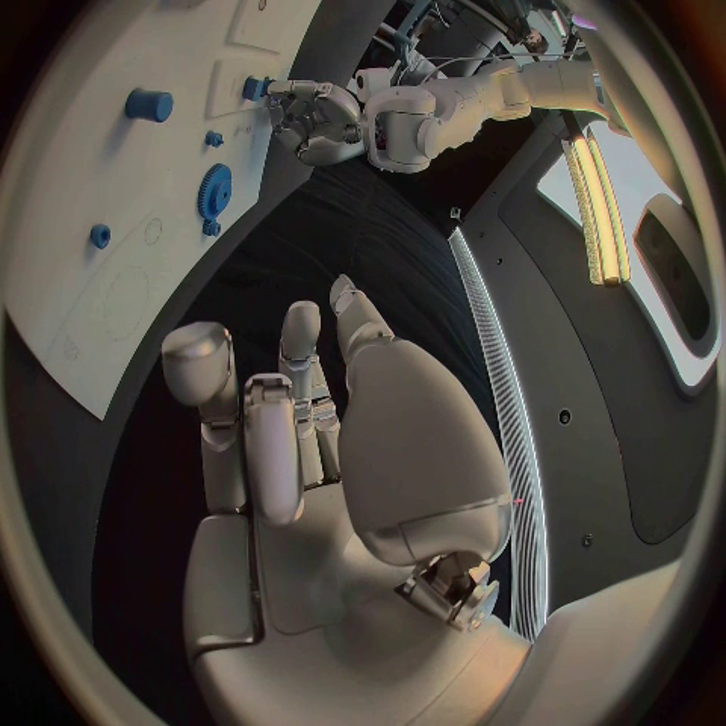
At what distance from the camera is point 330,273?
97.2cm

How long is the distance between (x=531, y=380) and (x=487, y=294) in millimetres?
875

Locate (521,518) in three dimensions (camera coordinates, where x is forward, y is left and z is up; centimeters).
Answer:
(82.2, -94.2, -71.1)

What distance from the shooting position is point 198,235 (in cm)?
21.0

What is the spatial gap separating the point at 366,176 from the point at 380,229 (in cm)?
101.4

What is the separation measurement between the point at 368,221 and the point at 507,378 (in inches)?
57.07

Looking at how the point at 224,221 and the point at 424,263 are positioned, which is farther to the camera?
the point at 424,263

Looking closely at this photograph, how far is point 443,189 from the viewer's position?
2318 mm

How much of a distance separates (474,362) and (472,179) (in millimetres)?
2198

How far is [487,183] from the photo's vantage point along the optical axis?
2.042 m

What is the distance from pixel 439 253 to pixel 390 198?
29.46 inches

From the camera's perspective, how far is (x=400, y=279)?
4.325ft

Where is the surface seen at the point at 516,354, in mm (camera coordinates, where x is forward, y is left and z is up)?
(1304, -1235, 58)

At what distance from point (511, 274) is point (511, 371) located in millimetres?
784

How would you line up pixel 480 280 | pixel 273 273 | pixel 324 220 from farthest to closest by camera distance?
pixel 480 280 → pixel 324 220 → pixel 273 273

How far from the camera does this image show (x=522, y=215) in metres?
1.478

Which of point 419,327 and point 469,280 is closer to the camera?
point 419,327

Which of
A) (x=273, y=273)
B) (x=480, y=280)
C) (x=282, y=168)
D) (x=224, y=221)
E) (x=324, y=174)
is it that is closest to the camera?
(x=224, y=221)

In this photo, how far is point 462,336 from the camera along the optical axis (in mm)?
1489

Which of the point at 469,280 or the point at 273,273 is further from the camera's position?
the point at 469,280

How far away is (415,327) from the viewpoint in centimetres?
117.4

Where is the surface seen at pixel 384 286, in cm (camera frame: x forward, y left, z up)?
(117.4, -16.4, 36.9)

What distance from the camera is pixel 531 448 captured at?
3.196 feet
